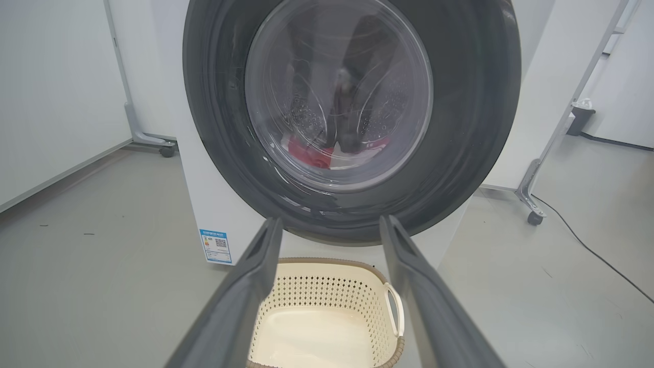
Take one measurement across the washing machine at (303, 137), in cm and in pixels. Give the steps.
Actual size ≈ 51.6 cm
Endpoints: (177, 137), (506, 137)
Apparent size = 506 − 177 = 329 px
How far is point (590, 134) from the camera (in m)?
2.399
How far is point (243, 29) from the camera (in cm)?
35.9
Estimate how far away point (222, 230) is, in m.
0.562
